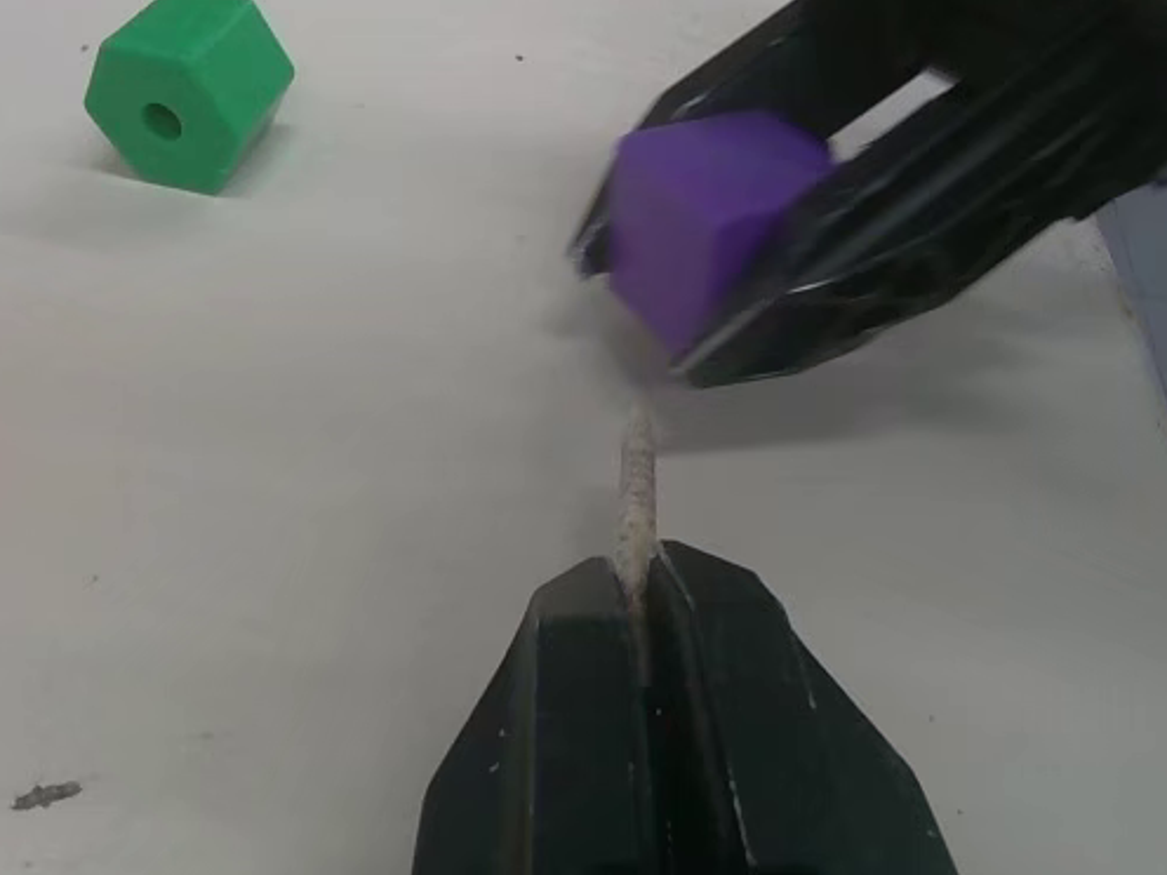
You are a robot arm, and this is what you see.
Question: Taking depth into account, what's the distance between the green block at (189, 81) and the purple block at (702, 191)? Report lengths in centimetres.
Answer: 10.3

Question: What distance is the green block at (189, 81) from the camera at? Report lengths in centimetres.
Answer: 17.3

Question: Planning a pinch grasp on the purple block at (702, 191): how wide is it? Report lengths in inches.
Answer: 1.5

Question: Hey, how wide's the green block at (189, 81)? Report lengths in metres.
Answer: 0.040

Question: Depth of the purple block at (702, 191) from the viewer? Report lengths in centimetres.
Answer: 13.6

